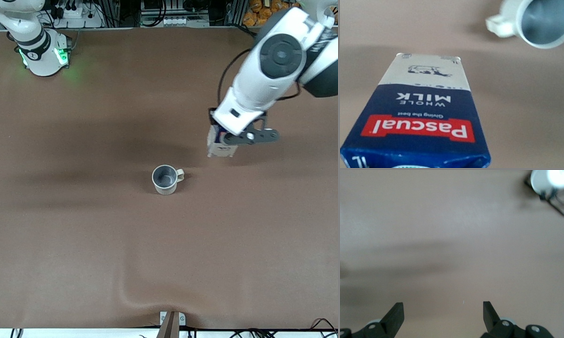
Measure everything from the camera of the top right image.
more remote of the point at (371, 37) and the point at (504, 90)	the point at (504, 90)
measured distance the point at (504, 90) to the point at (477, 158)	38.2 cm
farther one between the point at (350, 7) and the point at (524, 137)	the point at (524, 137)
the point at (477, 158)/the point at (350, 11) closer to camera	the point at (477, 158)
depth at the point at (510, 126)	51.8 cm
